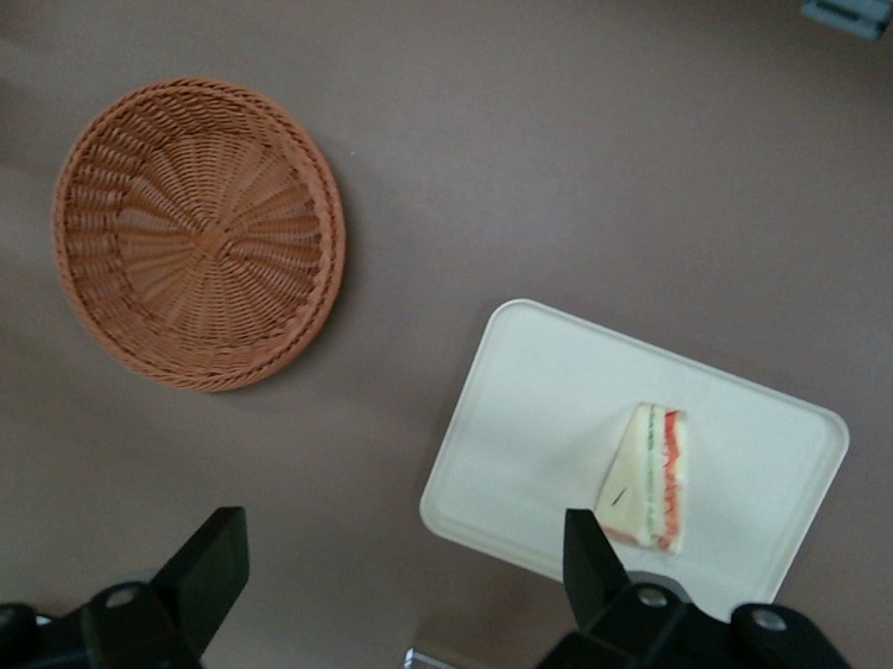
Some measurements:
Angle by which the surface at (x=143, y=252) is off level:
1°
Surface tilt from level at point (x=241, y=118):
60°
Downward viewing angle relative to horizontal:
83°
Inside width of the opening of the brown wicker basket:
10.8 inches
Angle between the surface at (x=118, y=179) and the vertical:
38°
